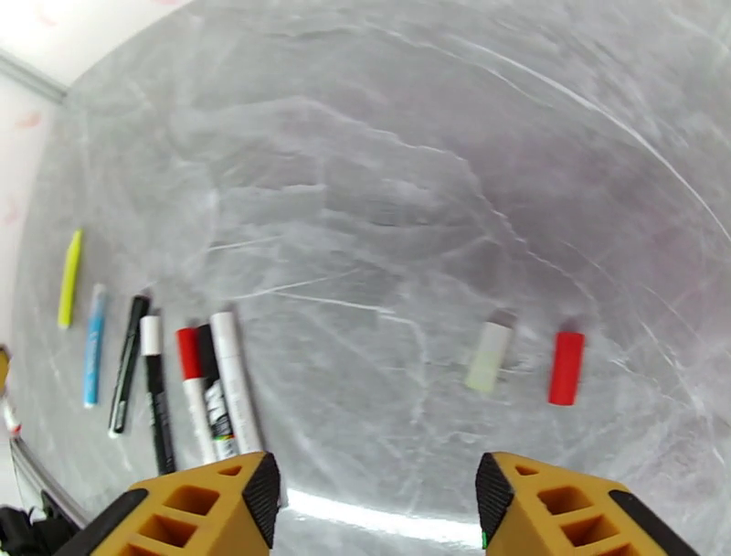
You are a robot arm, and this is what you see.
tool tip to the loose red cap located at 566,368: 0.136 meters.
